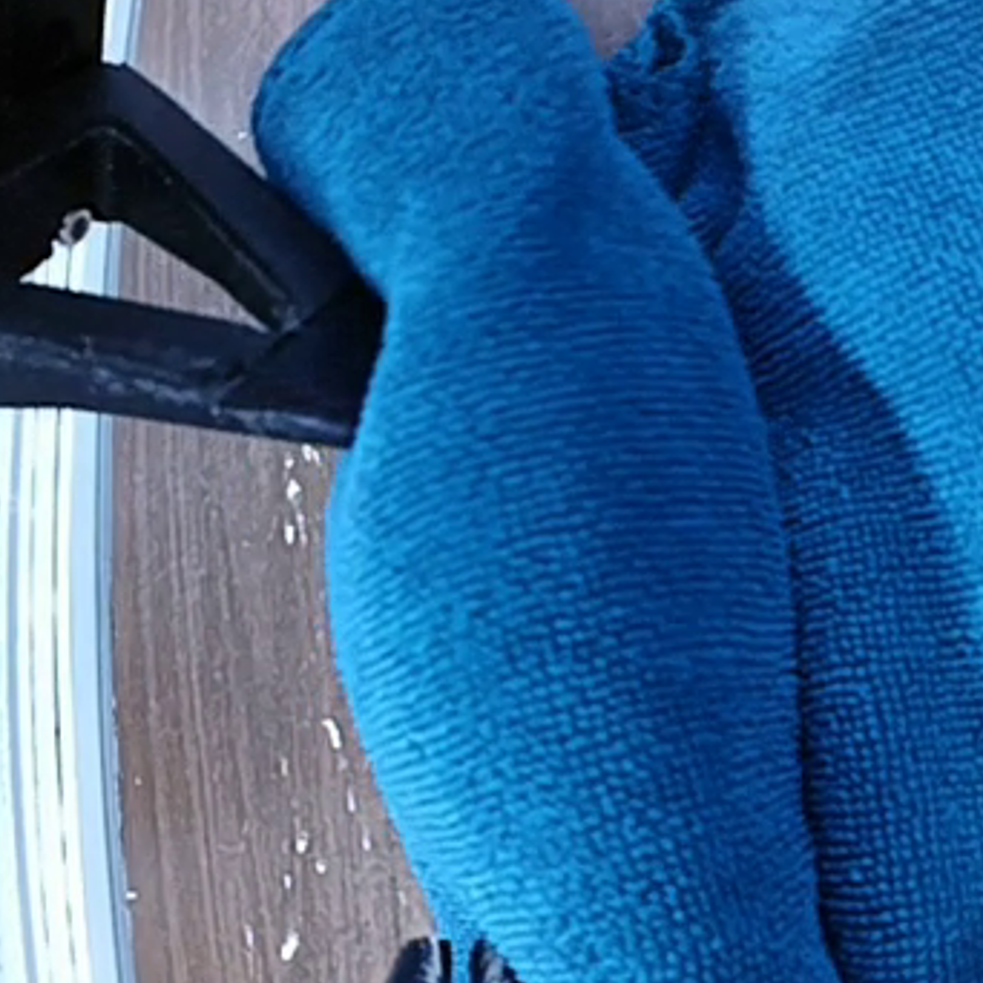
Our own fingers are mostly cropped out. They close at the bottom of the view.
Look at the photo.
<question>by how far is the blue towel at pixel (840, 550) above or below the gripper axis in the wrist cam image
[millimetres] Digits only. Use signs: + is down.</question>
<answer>-45</answer>
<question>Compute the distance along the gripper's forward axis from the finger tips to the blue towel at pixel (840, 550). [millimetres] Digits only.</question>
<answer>12</answer>
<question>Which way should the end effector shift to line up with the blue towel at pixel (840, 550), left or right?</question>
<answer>right</answer>
